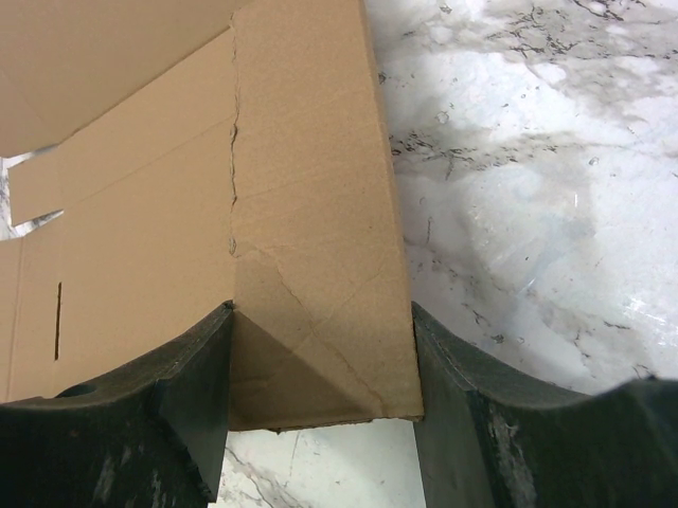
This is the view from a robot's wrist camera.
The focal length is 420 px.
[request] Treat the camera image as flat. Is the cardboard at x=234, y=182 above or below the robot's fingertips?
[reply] above
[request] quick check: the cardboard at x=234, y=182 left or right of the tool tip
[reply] left
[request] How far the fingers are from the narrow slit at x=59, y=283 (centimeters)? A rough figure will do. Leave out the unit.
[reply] 26
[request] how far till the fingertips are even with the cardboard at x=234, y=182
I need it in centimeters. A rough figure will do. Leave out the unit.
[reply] 4
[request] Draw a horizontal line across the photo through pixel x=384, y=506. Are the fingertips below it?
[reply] no
